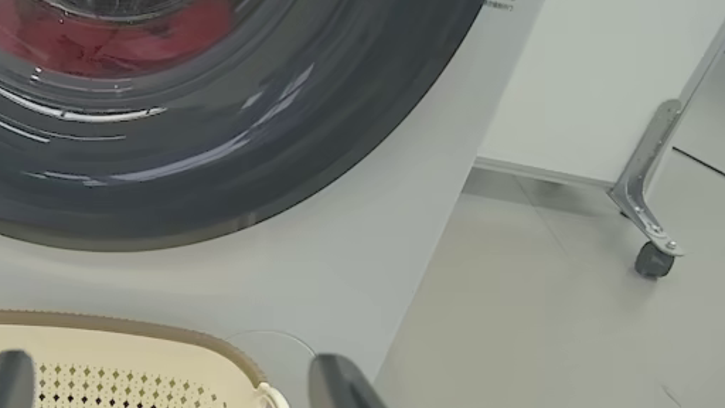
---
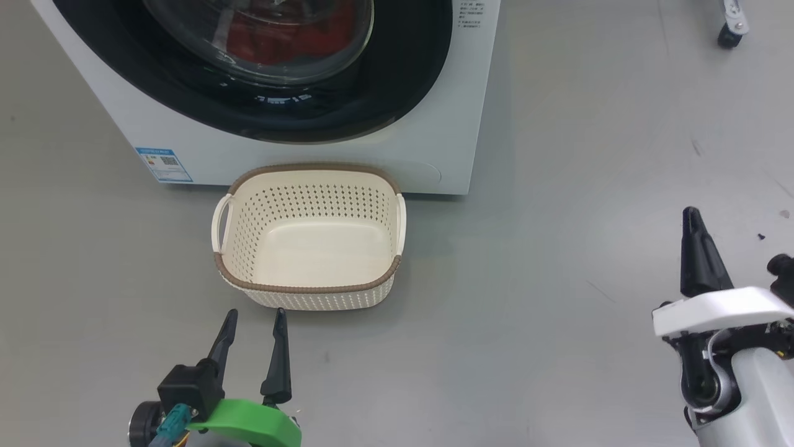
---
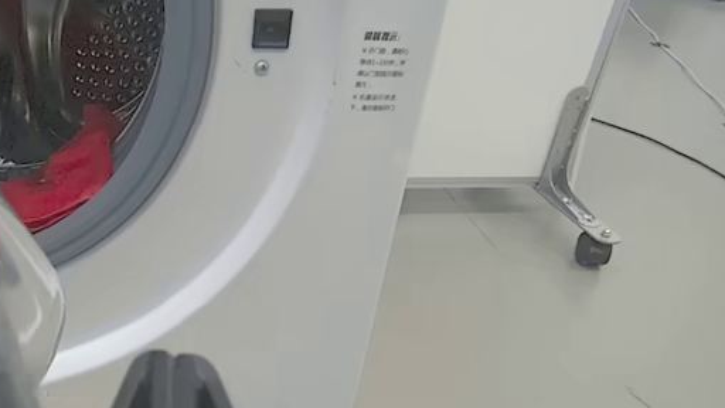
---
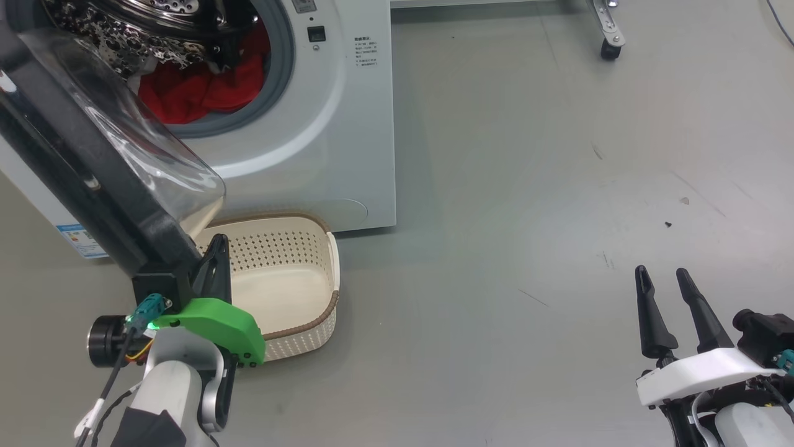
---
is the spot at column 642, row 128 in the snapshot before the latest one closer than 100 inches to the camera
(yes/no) yes
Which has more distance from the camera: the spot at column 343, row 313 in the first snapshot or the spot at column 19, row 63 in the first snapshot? spot at column 343, row 313 in the first snapshot
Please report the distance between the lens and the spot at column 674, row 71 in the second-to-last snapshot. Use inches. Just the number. 92.7
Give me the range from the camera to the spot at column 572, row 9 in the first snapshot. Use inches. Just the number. 46.0
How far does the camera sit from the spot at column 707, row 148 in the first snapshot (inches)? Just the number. 78.2
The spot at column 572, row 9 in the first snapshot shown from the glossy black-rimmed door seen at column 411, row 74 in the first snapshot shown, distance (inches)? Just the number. 31.1
